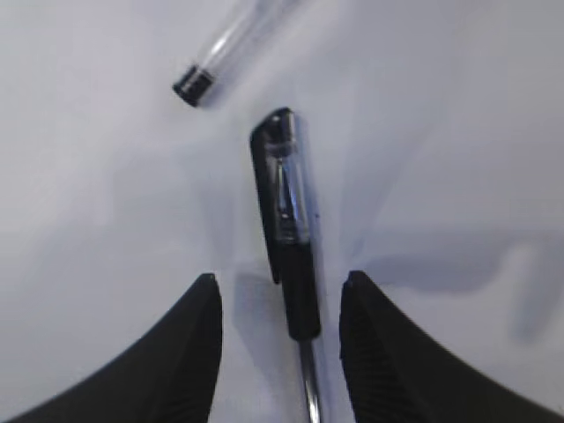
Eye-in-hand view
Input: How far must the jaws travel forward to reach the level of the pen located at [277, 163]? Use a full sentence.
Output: Measured along the approach axis, the fingertips are short of the pen located at [277, 163] by 1.3 cm.
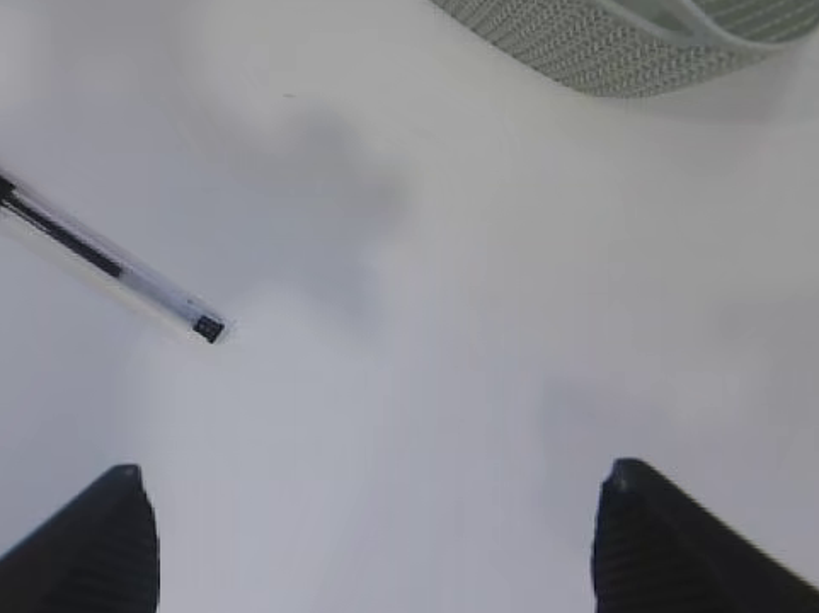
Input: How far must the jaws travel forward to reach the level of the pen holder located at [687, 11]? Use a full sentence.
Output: Measured along the approach axis, the fingertips are short of the pen holder located at [687, 11] by 16.0 cm.
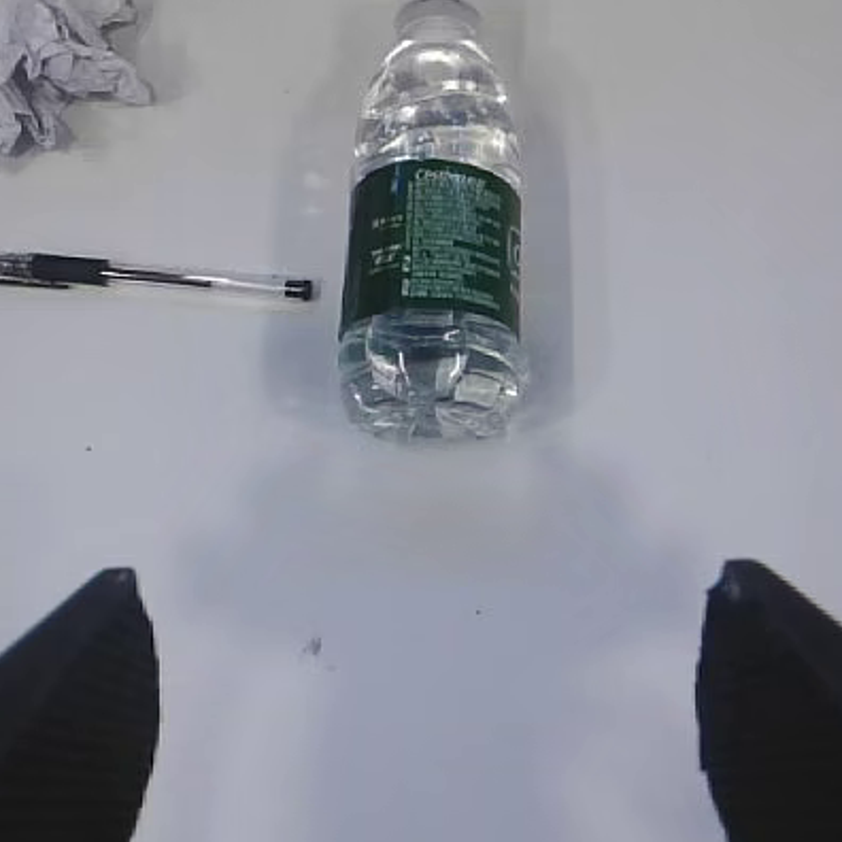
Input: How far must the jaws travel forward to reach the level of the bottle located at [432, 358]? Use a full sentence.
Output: Measured along the approach axis, the fingertips are short of the bottle located at [432, 358] by 19.7 cm.
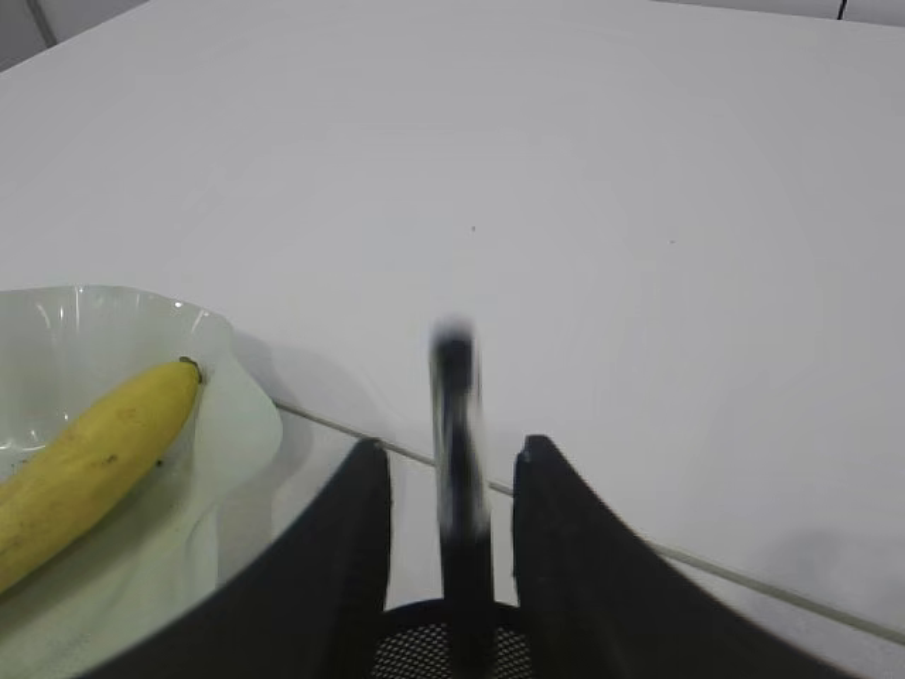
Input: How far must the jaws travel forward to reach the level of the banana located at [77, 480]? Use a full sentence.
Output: Measured along the approach axis, the fingertips are short of the banana located at [77, 480] by 11.5 cm.
